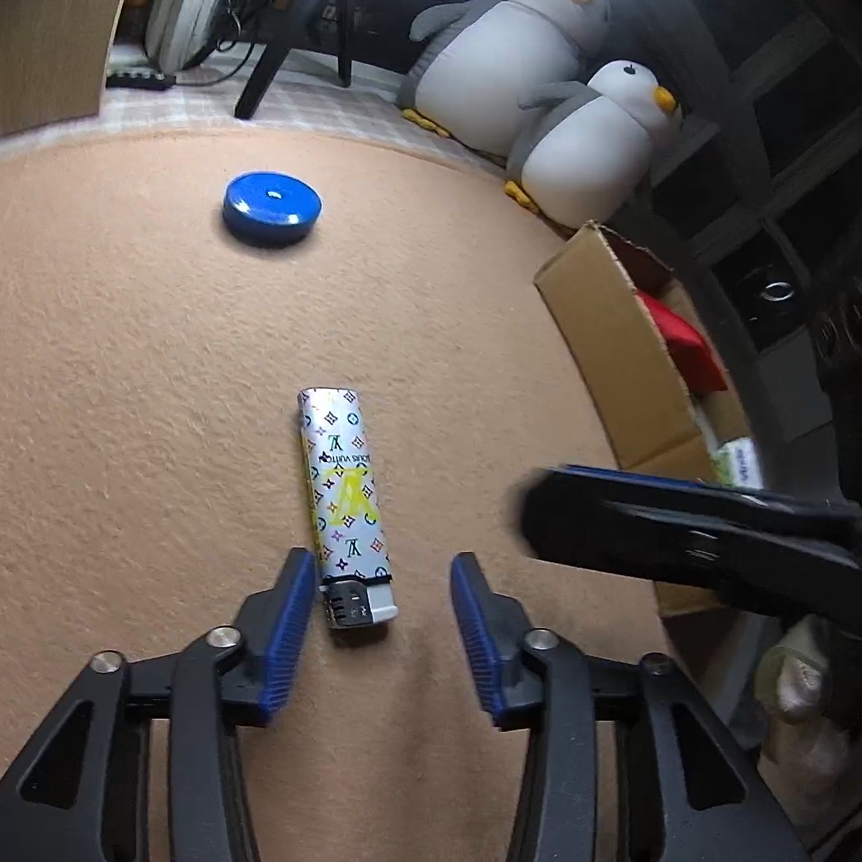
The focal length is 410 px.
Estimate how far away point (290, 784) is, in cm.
9.6
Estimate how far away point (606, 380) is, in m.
0.226
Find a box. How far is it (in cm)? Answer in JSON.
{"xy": [613, 345], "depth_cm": 21.5}
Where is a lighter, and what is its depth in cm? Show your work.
Pixel: (345, 491)
Opposite edges: (310, 512), (376, 502)
Size in the image = √((376 − 310)² + (512 − 502)²) = 67 px
Actual size ≈ 2.2 cm
Distance from the camera = focal length × actual size ÷ size in the image = 410 × 2.2 ÷ 67 = 13.5 cm
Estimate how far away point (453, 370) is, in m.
0.190
